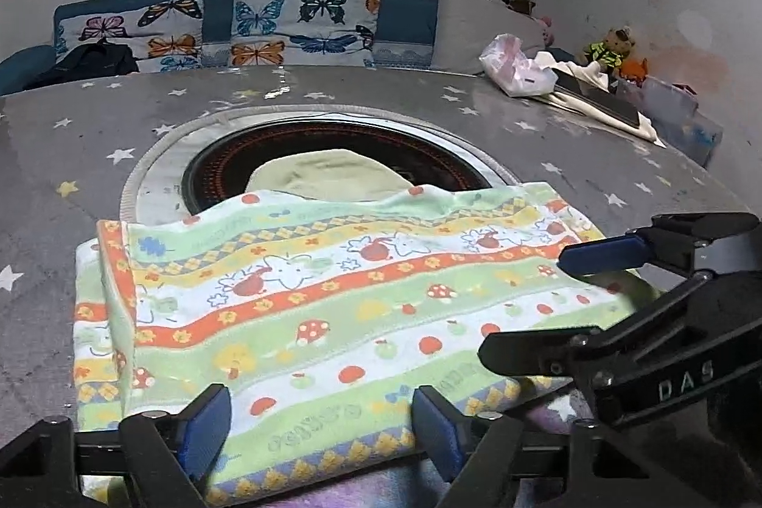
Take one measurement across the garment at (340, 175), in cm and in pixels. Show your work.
Real span ≈ 10.4 cm
Endpoints: (251, 175), (399, 175)
Span in the image = 399 − 251 = 148 px
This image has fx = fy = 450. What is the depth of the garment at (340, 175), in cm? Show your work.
Distance from the camera = focal length × real span / span in the image = 450 × 10.4 / 148 = 31.6 cm
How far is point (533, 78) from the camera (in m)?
0.549
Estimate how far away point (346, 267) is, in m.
0.215
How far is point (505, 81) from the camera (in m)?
0.570
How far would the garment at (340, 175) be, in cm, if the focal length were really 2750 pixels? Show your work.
Distance from the camera = focal length × real span / span in the image = 2750 × 10.4 / 148 = 193.2 cm
